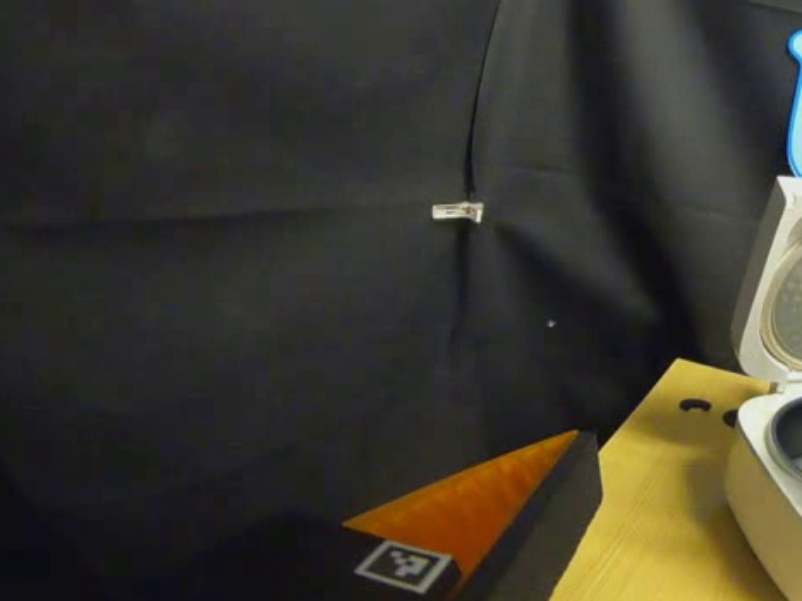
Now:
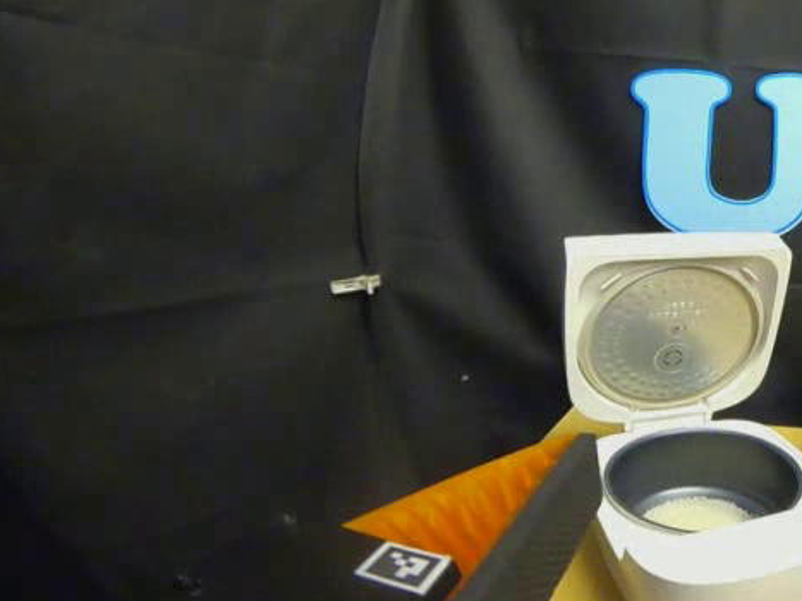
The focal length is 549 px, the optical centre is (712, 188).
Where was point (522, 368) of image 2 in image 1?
[620, 320]
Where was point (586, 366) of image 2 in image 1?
[768, 315]
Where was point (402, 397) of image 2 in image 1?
[479, 339]
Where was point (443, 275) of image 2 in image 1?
[552, 212]
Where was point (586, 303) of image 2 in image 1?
[791, 246]
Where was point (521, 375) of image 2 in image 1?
[616, 327]
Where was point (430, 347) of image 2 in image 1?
[521, 289]
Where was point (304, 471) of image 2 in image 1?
[361, 410]
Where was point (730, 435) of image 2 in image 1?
out of view
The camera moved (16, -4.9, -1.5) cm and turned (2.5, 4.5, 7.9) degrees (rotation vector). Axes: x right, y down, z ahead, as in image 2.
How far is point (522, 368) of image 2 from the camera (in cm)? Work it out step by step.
Match in image 1: (620, 320)
Lens distortion: too large to triangulate
Estimated depth ≈ 95.6 cm
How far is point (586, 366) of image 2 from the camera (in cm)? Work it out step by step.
Match in image 1: (768, 315)
Lens distortion: too large to triangulate
Estimated depth ≈ 52.2 cm
